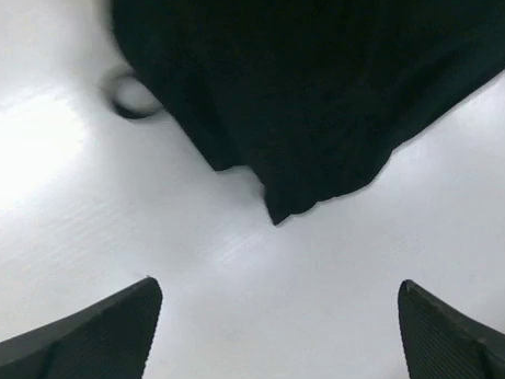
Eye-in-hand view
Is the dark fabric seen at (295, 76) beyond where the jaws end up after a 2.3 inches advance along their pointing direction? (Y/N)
Y
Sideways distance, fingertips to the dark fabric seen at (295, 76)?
0.2 inches to the right
